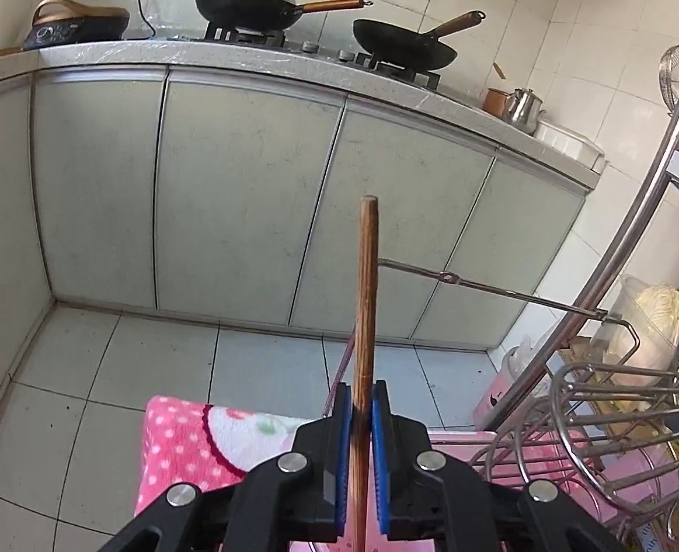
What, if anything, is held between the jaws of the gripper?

The gripper is holding a slender brown wooden stick.

Do you think the surface at (553, 42) or the metal shelf post at (657, 187) is closer to the camera?

metal shelf post at (657, 187)

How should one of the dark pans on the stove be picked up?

Grasp it firmly by its handle and keep it level.

depth of the surface at (151, 498)
In mm, please.

212

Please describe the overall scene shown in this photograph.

The photograph shows a kitchen with a tiled floor, pale cabinet doors and a countertop bearing dark pans on a stove. A metal rack with wire baskets stands on the right, and a pink, polka-dotted item lies near the bottom. The dark jaws of a gripper extend into view from the lower edge.

